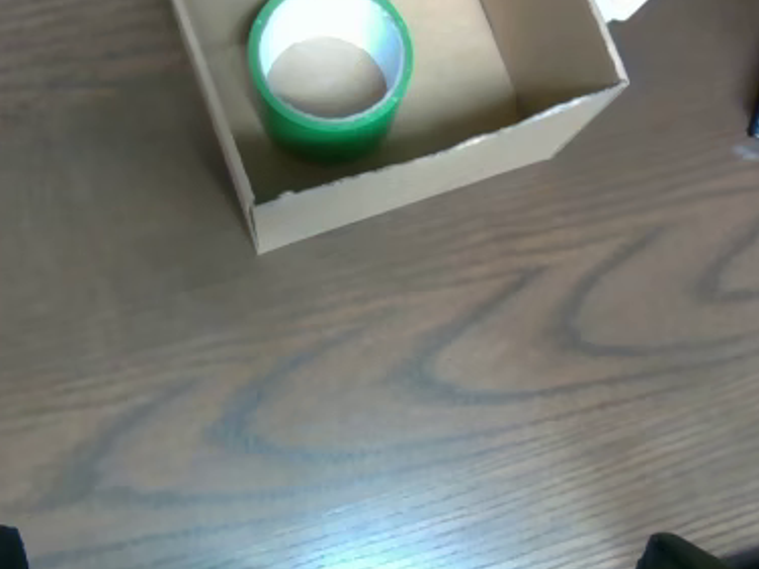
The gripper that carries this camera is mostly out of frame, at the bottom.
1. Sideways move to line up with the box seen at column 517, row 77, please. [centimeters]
11.7 cm right
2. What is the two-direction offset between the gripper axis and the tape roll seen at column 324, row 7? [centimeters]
0.1 cm left, then 7.5 cm up
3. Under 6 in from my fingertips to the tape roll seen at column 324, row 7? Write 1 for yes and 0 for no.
0
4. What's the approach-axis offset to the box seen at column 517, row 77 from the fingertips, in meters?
0.362 m
